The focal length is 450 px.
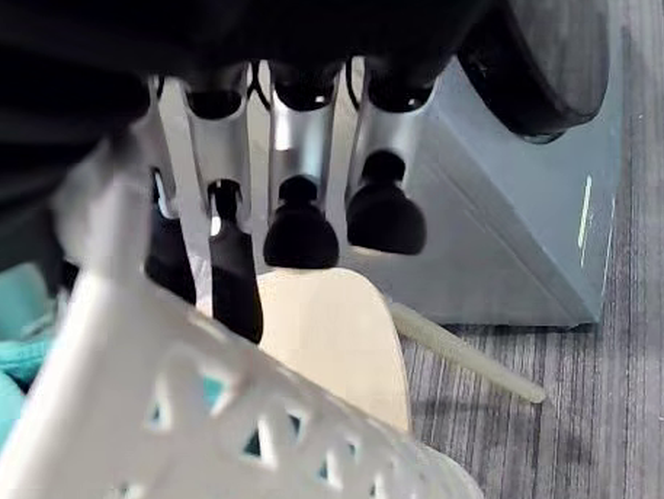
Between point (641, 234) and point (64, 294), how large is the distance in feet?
2.391

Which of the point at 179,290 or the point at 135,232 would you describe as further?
the point at 179,290

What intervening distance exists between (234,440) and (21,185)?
5.0 centimetres

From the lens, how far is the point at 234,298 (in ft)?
0.381

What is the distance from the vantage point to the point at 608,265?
0.649m

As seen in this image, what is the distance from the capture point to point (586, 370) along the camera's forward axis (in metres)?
0.601

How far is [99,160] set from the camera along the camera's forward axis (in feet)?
0.201

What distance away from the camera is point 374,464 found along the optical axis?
11.5 cm

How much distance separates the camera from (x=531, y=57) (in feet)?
1.228

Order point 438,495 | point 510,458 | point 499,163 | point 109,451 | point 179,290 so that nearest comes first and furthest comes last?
point 109,451, point 179,290, point 438,495, point 499,163, point 510,458

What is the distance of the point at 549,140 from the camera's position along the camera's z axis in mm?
492

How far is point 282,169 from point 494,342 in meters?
0.626

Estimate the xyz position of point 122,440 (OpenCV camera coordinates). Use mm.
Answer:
(-28, 26, 57)

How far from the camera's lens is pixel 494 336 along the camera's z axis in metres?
0.690

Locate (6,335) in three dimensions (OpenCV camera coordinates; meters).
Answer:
(-0.055, 0.014, 0.071)

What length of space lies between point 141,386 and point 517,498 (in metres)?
0.640

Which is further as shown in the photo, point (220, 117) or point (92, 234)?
point (220, 117)

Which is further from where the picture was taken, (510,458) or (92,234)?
(510,458)

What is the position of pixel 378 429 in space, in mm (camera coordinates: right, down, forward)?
(13, 50, 124)

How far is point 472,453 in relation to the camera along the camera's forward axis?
2.047 feet

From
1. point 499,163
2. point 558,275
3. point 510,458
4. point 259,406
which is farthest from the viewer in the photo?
point 510,458

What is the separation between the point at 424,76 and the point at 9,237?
0.258ft
